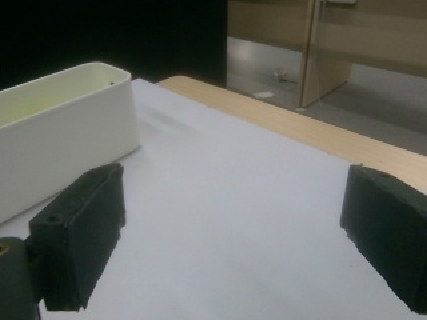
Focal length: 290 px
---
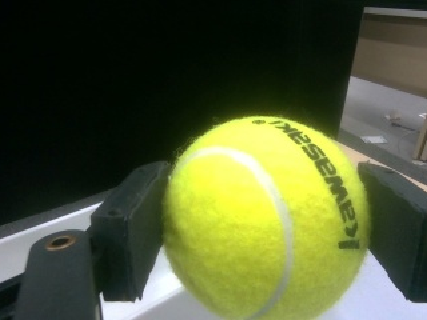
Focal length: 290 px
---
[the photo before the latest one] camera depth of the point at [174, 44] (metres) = 1.41
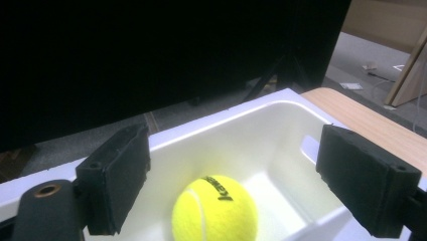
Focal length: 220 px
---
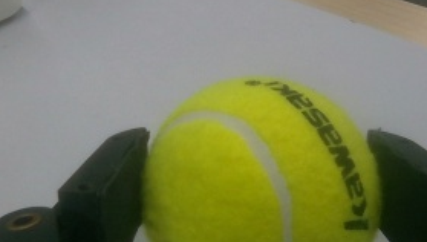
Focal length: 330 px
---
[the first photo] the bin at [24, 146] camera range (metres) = 0.26
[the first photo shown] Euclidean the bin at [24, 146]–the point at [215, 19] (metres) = 1.27
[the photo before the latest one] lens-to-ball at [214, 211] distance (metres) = 0.15
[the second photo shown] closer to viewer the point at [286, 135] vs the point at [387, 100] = point at [286, 135]
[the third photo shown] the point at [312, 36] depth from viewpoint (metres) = 1.16
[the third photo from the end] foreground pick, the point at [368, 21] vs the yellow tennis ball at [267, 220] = yellow tennis ball at [267, 220]
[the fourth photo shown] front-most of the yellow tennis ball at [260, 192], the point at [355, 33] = yellow tennis ball at [260, 192]
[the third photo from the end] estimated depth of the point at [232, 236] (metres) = 0.07
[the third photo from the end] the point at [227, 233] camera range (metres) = 0.07
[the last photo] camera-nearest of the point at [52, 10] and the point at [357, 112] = point at [357, 112]
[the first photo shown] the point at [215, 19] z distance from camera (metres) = 1.34
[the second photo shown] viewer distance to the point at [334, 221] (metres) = 0.07
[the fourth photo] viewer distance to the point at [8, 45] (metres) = 0.22
